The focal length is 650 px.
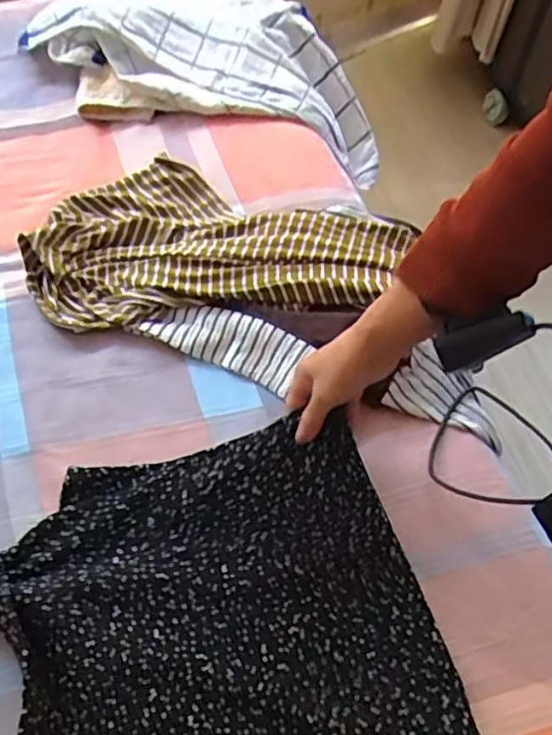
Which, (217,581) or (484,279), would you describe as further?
(217,581)

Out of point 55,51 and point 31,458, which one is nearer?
point 31,458

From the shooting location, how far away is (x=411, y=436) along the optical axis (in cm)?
67.1

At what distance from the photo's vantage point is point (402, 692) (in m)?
0.513

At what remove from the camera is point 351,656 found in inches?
21.06

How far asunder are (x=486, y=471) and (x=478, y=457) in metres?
0.018

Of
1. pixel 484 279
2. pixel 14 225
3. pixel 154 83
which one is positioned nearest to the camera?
pixel 484 279

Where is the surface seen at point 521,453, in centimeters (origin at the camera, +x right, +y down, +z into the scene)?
(43.7, 15.4, 115.3)

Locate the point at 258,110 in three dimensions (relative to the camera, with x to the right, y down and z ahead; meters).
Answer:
(-0.025, -0.350, 0.920)

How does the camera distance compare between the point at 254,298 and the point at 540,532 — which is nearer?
the point at 540,532

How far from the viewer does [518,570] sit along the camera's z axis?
59.0cm

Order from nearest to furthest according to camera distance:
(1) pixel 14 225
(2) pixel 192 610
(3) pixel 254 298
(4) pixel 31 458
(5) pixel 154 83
1. (2) pixel 192 610
2. (4) pixel 31 458
3. (3) pixel 254 298
4. (1) pixel 14 225
5. (5) pixel 154 83

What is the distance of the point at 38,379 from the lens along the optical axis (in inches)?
26.52

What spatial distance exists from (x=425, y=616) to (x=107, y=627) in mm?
272

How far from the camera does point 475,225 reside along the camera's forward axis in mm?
450

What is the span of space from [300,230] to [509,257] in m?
0.335

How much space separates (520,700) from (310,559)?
0.208m

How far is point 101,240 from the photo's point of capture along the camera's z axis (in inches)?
30.80

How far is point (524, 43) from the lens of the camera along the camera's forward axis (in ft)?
5.173

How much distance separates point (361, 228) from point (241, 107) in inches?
10.97

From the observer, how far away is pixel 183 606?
547mm

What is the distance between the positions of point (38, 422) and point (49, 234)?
23.6 cm

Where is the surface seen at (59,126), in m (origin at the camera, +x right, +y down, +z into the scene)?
(-0.301, -0.331, 0.918)
